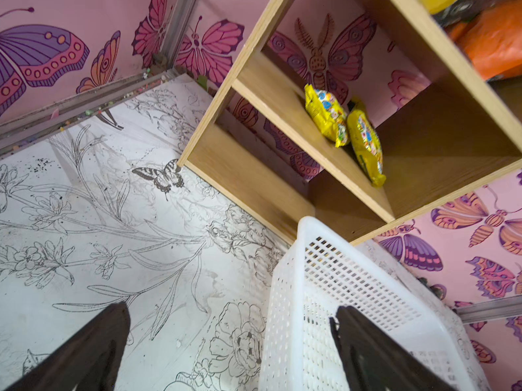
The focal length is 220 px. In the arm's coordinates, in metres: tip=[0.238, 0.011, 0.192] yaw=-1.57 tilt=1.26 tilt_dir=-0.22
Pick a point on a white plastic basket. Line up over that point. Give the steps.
White plastic basket: pixel (303, 272)
Going straight down, the gripper lands at: (126, 363)
Gap right in the image ≈ 0.164 m
Gap up in the image ≈ 0.086 m
Image right, in the arm's axes = (cos(yaw), sin(yaw)) = (cos(-1.57), sin(-1.57)) = (0.001, -1.000)
Image up, in the arm's axes = (-sin(yaw), cos(yaw)) = (1.000, 0.001)
Move = gap right * image right + gap up * image up = 0.164 * (0.001, -1.000) + 0.086 * (1.000, 0.001) = (0.086, -0.164) m
New position = tip + move = (0.238, 0.011) + (0.086, -0.164) = (0.324, -0.153) m
Length of the move = sqrt(0.086^2 + (-0.164)^2) = 0.185 m
Lined up already (within 0.02 m)? 0.185 >= 0.02, so no
